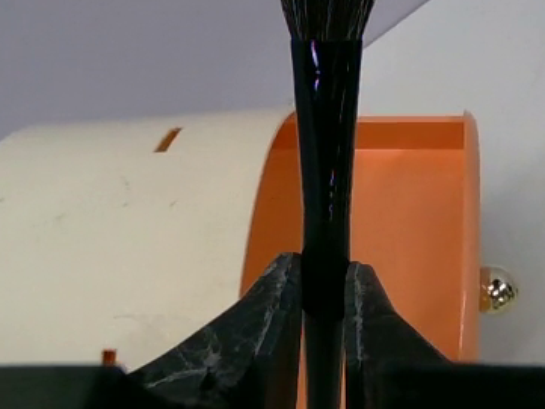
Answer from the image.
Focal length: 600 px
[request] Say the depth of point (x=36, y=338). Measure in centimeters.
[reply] 26.4
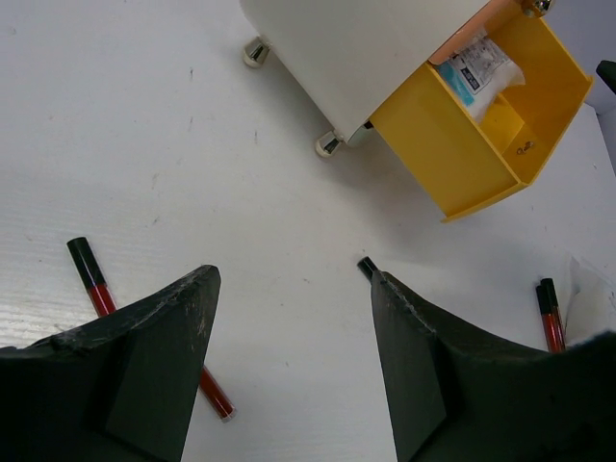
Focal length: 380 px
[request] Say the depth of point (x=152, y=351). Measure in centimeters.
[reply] 9.0
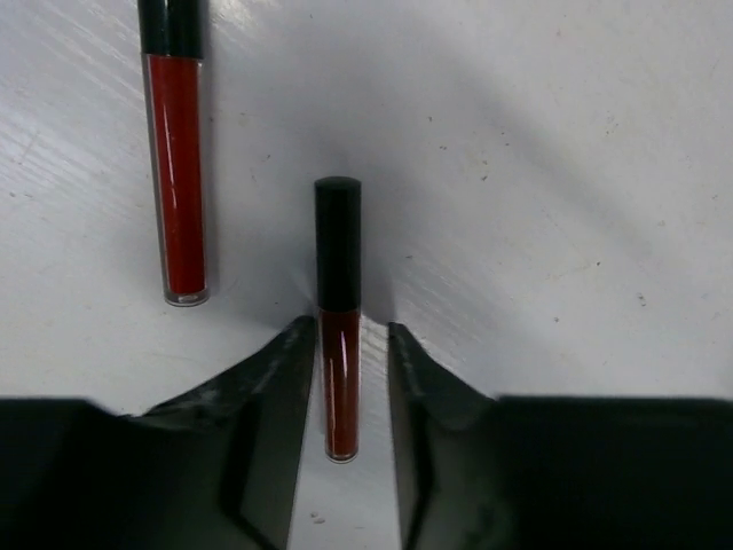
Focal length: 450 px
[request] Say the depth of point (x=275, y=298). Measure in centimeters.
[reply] 14.3
